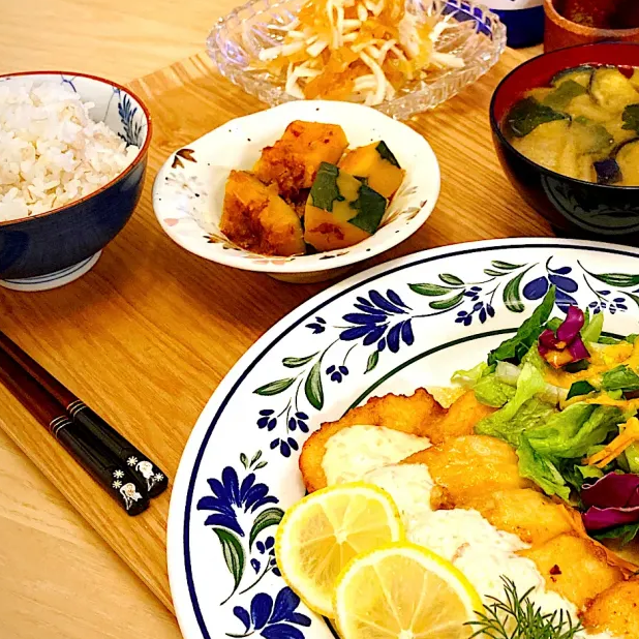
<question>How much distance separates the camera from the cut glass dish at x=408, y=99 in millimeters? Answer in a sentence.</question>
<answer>From where the picture was taken, the cut glass dish at x=408, y=99 is about 755 mm away.</answer>
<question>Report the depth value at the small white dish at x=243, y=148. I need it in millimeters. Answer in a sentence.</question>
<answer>The distance between the lens and the small white dish at x=243, y=148 is 705 mm.</answer>
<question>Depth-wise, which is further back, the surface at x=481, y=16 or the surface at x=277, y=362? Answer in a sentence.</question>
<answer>Comparing the surface at x=481, y=16 with the surface at x=277, y=362, the object at greater depth is the surface at x=481, y=16.</answer>
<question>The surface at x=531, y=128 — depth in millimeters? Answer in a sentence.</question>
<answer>Along the camera's viewing axis, the surface at x=531, y=128 is 693 mm out.</answer>
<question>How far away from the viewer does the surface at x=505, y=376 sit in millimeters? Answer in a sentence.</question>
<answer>The distance from the camera to the surface at x=505, y=376 is 614 mm.</answer>
